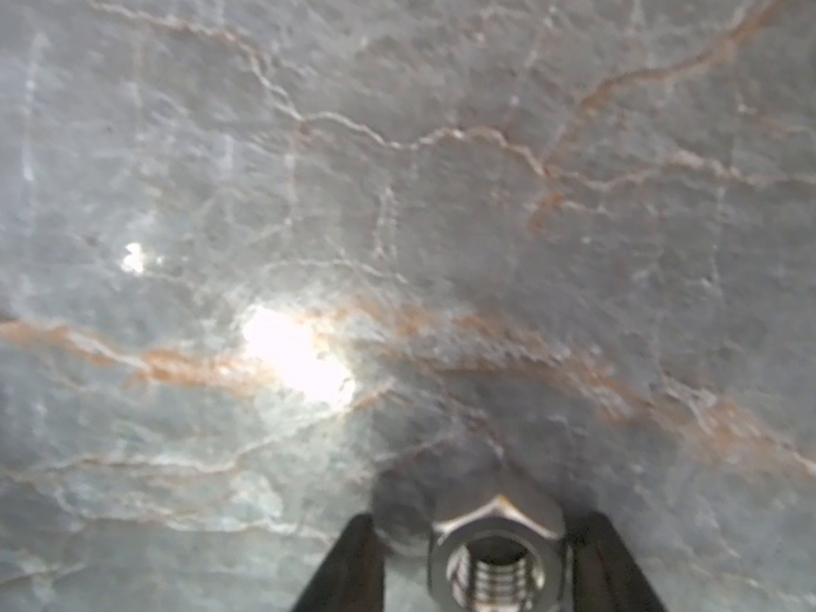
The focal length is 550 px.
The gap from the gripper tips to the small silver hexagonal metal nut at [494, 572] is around 4 mm.
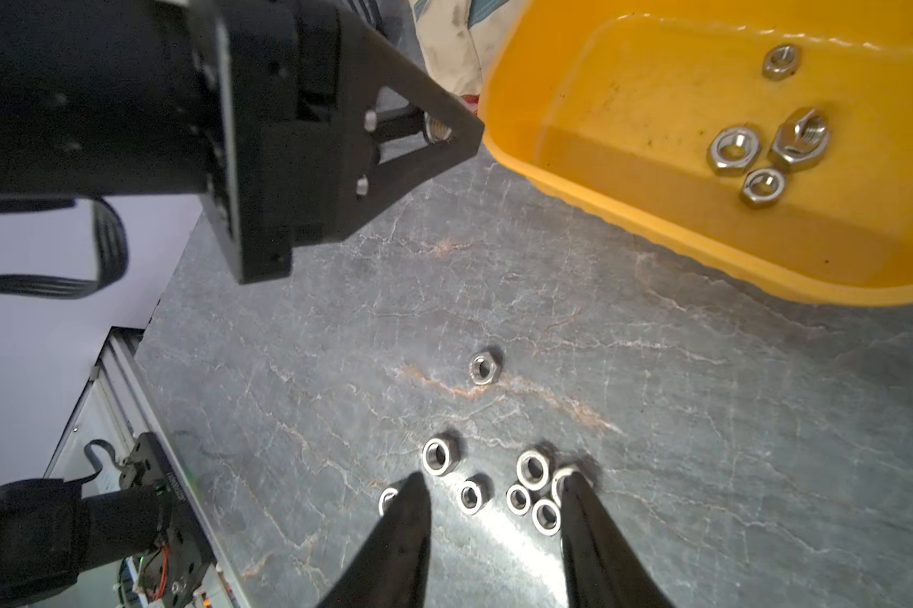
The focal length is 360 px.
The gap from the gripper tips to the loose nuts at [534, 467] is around 150 mm.
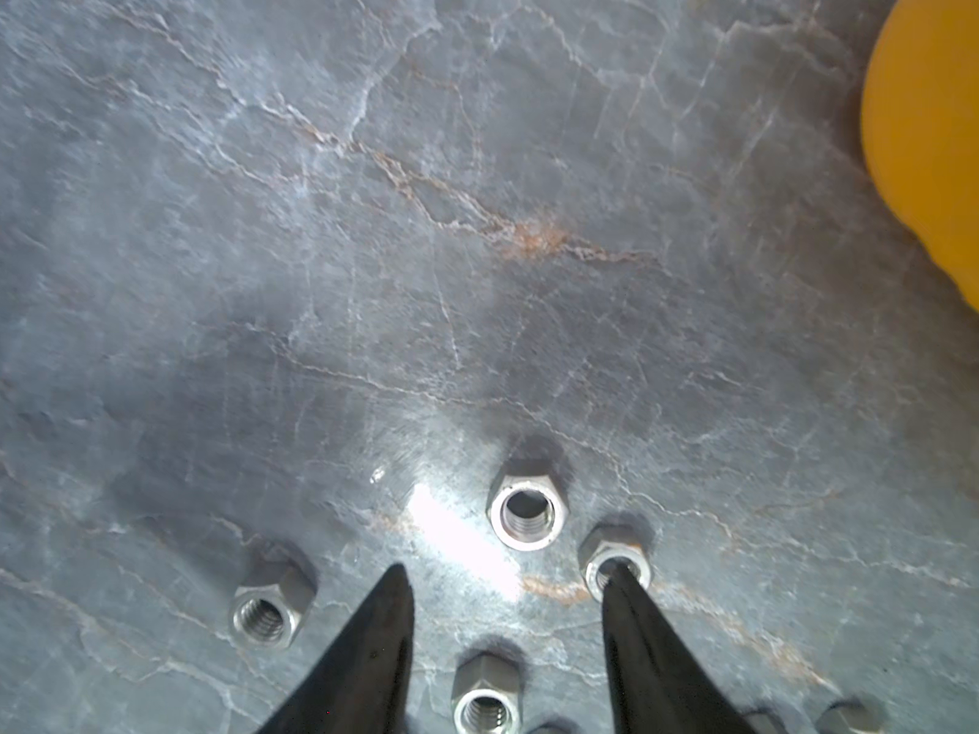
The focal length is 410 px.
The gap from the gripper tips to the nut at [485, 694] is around 81 mm.
